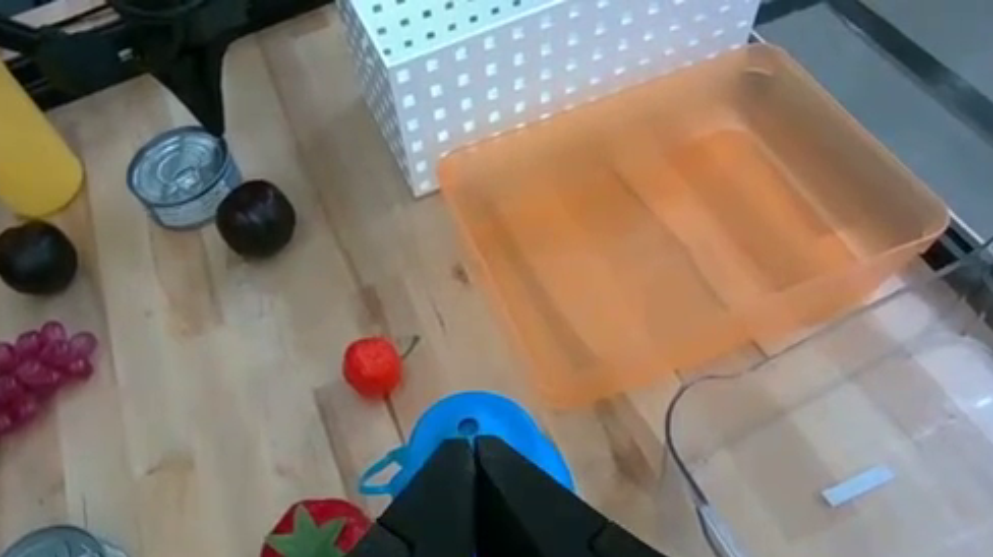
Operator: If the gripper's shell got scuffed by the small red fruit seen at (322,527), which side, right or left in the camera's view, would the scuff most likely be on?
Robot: Left
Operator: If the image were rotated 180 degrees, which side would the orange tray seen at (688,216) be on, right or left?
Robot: Left
